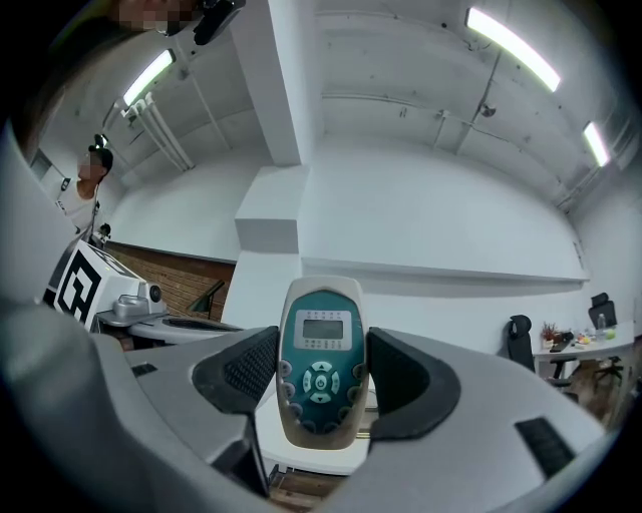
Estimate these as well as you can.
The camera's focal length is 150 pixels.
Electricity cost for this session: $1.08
(1) If you stretched a string from the spot at <456, 185> straight to the spot at <332, 178>, how long would it be in cm? Reply in plain English.
Solution: The direct distance between the spot at <456, 185> and the spot at <332, 178> works out to 119.7 centimeters.
(2) Estimate the real-world distance between the remote control @ <321, 361> and the spot at <283, 165>. In cm, please. Reply in plain English.
Solution: Measured in 3D, the distance from the remote control @ <321, 361> to the spot at <283, 165> is 126.7 centimeters.
(3) How far away does the spot at <332, 178> sit from the point where this was shot in cm? Reply in plain English.
Solution: The spot at <332, 178> has a depth from the camera of 118.8 centimeters.
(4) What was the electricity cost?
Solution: $1.08
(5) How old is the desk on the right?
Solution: I can't tell the desk's age from the photo.
(6) Are the camera and the spot at <457, 231> separated by more than 50 centimeters?
Solution: yep
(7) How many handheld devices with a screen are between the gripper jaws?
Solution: There is one device between the jaws.
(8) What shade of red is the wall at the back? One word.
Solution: White
